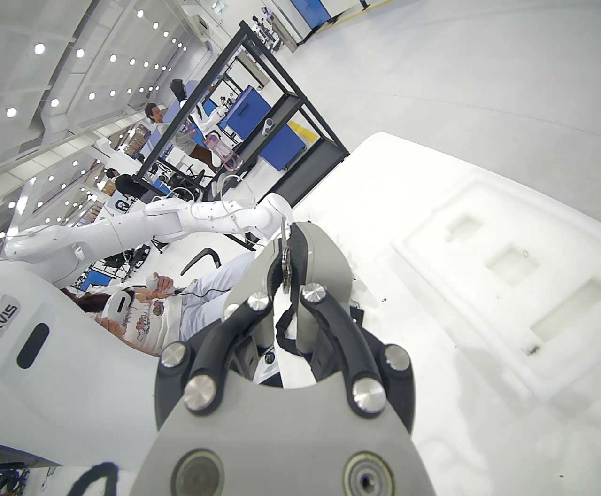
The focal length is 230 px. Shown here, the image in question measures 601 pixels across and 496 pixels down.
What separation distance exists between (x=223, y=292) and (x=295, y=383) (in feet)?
2.085

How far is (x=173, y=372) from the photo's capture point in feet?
0.211

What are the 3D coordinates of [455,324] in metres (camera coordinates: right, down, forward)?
(0.254, 0.140, 0.338)

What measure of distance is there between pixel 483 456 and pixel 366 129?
7.391ft

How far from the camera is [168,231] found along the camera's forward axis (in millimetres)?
582

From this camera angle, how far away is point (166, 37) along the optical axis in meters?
5.320

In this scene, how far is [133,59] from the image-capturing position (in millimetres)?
4993

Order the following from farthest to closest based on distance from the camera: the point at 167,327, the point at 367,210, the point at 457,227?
1. the point at 167,327
2. the point at 367,210
3. the point at 457,227

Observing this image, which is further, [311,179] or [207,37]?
[207,37]

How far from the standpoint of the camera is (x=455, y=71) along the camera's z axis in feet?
5.386

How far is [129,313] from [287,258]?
0.966 m

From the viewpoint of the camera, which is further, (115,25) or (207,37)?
(207,37)

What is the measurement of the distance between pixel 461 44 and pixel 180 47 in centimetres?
677.5

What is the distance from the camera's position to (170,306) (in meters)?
0.960

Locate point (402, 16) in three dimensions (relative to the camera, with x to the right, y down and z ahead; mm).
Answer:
(1455, -2984, 2798)

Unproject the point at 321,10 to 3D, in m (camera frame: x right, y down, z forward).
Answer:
(0.620, -5.274, 4.887)

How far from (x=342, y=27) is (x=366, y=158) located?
219.64 inches

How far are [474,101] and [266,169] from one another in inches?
88.86

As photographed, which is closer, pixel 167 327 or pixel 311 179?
pixel 167 327

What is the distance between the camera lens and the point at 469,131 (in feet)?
4.298

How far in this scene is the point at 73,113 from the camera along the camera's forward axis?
4.396m

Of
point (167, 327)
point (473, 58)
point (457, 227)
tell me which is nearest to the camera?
point (457, 227)

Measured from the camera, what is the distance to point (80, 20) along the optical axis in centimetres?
288.6
